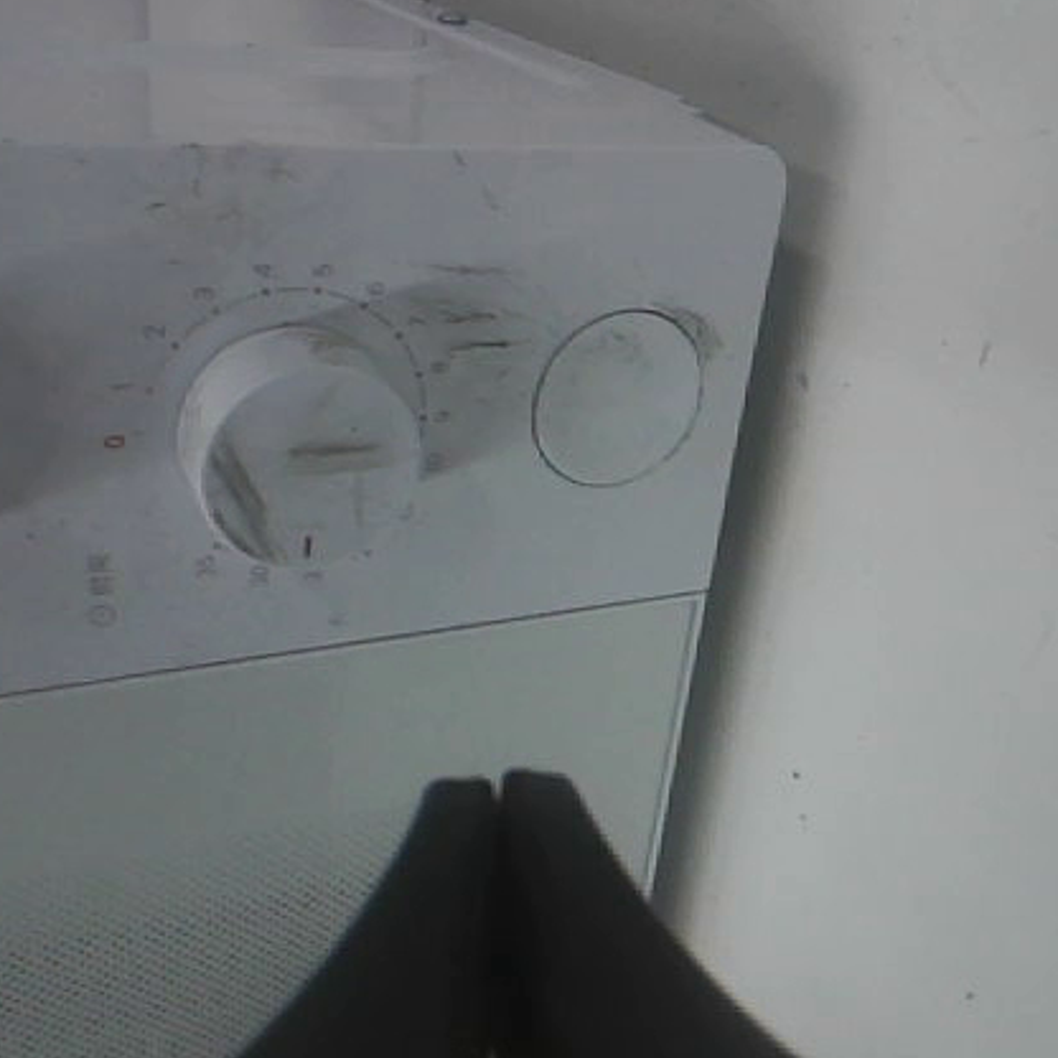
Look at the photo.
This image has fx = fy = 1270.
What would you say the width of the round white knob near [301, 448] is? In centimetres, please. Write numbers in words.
Four centimetres

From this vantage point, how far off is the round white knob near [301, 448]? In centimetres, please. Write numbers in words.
Twenty centimetres

